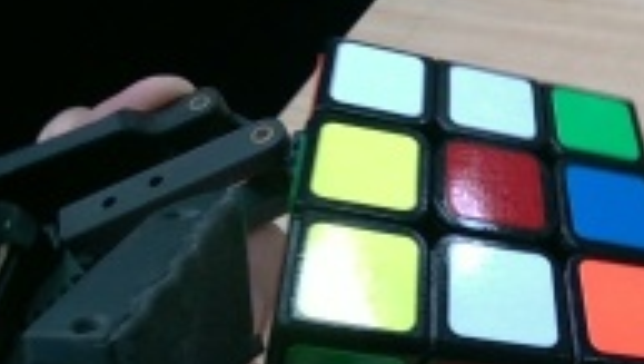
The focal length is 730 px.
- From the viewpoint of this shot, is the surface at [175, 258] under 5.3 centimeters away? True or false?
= false
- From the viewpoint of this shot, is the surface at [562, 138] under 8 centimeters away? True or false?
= false
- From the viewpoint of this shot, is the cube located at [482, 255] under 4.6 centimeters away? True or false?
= false
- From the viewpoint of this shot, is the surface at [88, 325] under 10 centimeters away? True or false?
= true
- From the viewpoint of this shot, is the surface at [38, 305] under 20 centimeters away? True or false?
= true
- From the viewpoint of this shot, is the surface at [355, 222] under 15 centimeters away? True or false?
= true
